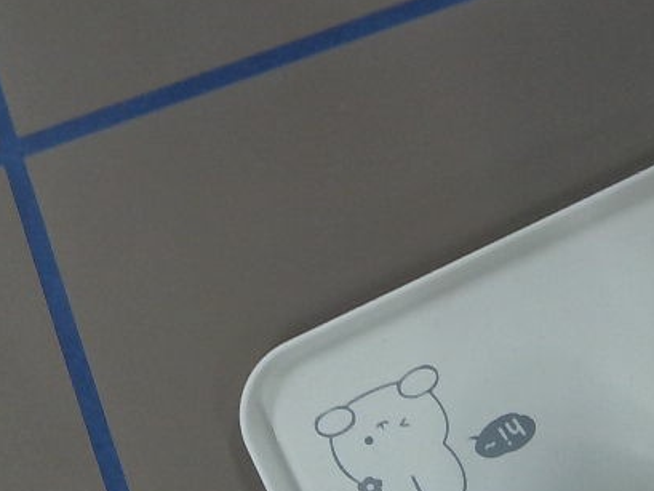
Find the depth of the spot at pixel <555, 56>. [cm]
That's 33.3 centimeters.

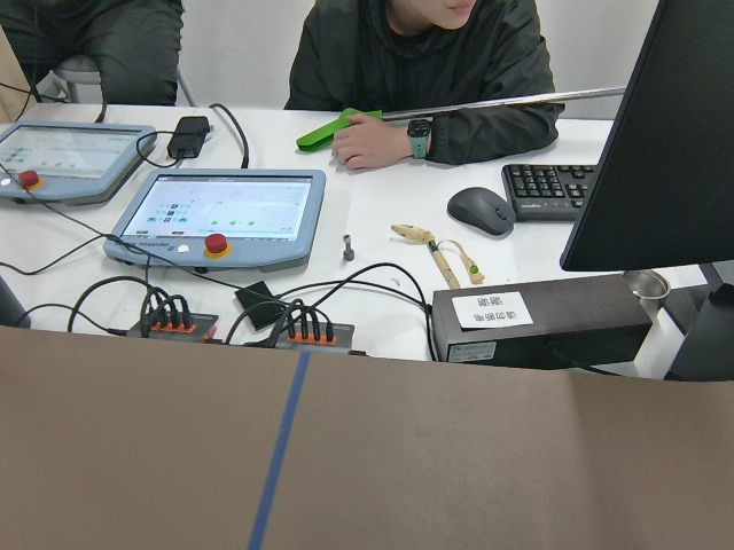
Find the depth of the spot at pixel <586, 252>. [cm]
That's 51.7 centimeters.

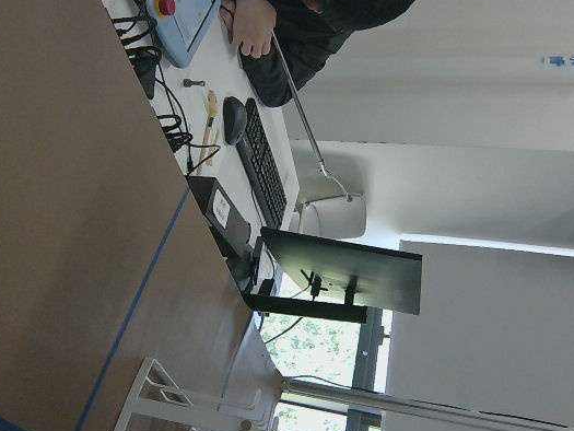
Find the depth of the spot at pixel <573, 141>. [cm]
That's 212.7 centimeters.

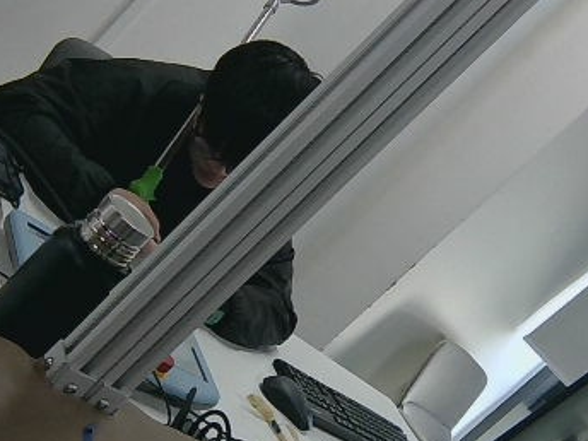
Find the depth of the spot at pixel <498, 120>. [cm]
That's 255.8 centimeters.

